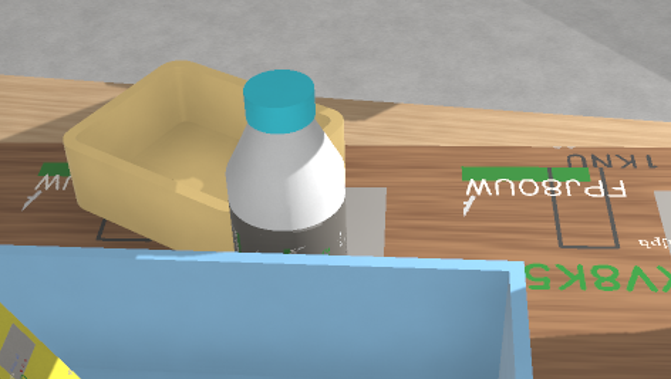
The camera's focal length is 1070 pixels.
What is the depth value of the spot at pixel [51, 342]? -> Relative to the camera, the spot at pixel [51, 342] sits at a depth of 50.3 cm.
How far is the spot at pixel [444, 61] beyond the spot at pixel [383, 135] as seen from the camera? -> The depth gap between the spot at pixel [383, 135] and the farther spot at pixel [444, 61] is 134.1 cm.
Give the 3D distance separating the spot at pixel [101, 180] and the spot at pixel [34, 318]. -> A string stretched from the spot at pixel [101, 180] to the spot at pixel [34, 318] would measure 11.5 cm.
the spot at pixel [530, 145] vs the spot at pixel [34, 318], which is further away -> Between the spot at pixel [530, 145] and the spot at pixel [34, 318], the greater distance from the camera belongs to the spot at pixel [530, 145].
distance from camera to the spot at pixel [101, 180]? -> Relative to the camera, the spot at pixel [101, 180] sits at a depth of 58.8 cm.
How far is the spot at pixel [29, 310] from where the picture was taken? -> The camera sees the spot at pixel [29, 310] at a depth of 49.0 cm.
